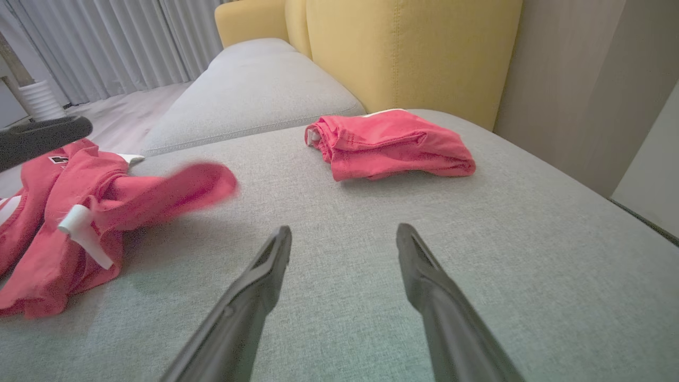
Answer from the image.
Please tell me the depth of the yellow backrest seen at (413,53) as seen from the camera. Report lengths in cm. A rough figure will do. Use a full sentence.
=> The range from the camera to the yellow backrest seen at (413,53) is 52 cm.
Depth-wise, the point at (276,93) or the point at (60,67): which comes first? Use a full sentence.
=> Between the point at (276,93) and the point at (60,67), the lens is nearest to the point at (276,93).
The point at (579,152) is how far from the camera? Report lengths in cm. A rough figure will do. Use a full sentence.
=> The camera sees the point at (579,152) at a depth of 55 cm.
